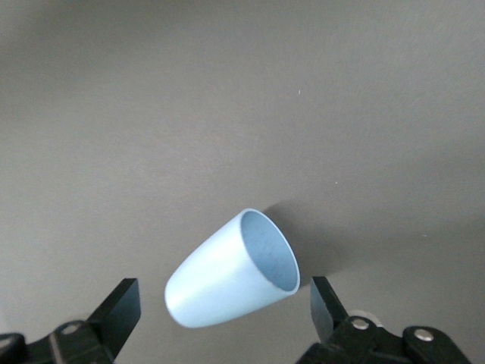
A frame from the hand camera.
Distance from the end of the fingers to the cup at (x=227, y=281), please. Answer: Around 4.1 cm
